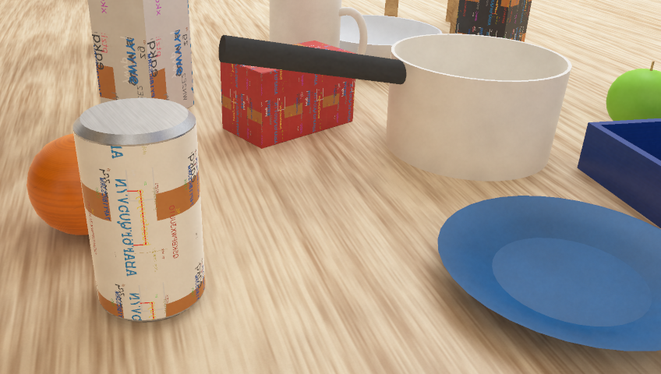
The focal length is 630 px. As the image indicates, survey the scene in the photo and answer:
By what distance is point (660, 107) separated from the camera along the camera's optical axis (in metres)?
0.665

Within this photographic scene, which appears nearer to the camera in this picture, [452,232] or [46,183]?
[46,183]

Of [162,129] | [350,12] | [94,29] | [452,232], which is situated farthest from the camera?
[350,12]

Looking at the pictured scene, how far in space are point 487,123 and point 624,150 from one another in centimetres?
12.0

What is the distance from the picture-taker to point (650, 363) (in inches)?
14.48

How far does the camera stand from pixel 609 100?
0.698 meters

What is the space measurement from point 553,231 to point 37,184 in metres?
0.378

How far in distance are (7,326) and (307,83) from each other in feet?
1.179

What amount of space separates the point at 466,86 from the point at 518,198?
10.6 cm

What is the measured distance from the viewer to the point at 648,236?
468 millimetres

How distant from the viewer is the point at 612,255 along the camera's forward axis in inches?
18.27

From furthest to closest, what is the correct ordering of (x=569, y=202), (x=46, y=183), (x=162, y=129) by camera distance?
1. (x=569, y=202)
2. (x=46, y=183)
3. (x=162, y=129)

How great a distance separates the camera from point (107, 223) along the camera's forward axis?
1.141ft

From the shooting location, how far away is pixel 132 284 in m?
0.364

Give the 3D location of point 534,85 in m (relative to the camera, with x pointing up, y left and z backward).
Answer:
(0.087, -0.174, -0.540)

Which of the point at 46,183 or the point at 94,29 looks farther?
the point at 94,29

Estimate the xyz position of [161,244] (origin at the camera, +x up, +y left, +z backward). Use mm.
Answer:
(-32, 95, -357)

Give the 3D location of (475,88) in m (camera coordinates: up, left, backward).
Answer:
(0.084, -0.123, -0.538)

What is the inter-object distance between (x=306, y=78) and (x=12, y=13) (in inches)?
28.89

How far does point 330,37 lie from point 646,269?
46.2 centimetres

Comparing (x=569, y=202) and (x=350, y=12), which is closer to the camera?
(x=569, y=202)

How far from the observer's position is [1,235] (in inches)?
18.13

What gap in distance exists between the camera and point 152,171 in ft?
1.100
